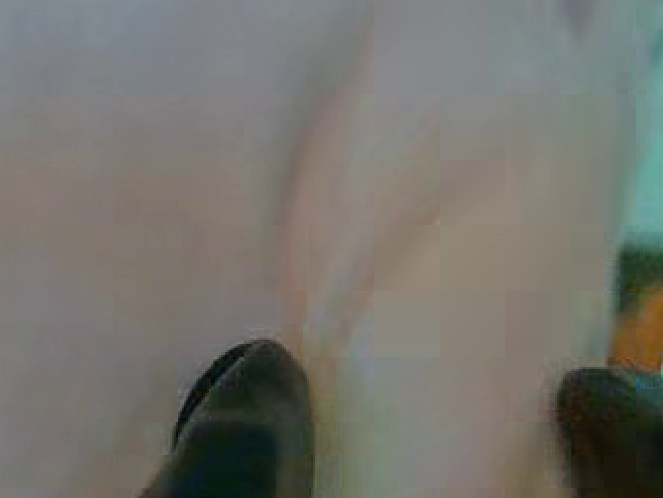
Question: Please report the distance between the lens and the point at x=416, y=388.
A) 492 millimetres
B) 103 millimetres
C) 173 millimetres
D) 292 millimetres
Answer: B

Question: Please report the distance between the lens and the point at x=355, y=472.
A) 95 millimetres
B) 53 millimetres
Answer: A

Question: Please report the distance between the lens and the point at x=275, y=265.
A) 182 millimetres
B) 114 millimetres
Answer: B

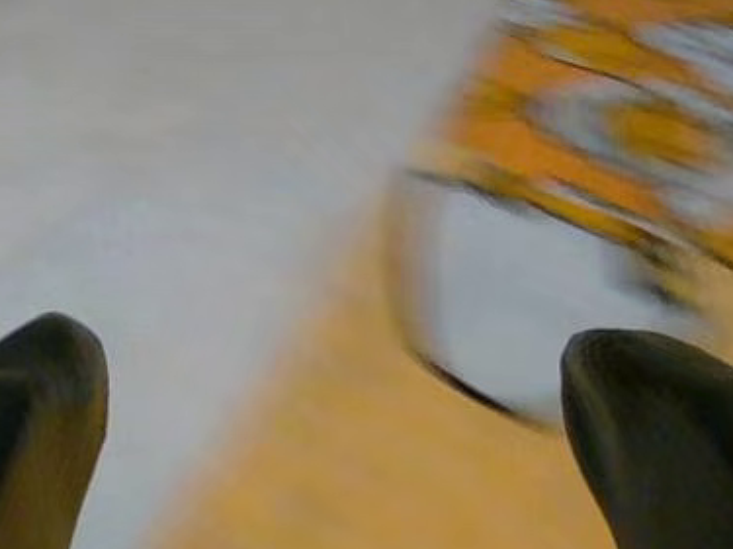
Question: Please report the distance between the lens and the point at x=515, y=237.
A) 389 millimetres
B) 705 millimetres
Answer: A

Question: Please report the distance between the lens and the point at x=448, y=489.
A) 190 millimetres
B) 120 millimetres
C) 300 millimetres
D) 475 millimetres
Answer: C

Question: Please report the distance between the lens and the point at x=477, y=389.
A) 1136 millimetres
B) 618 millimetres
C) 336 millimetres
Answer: C

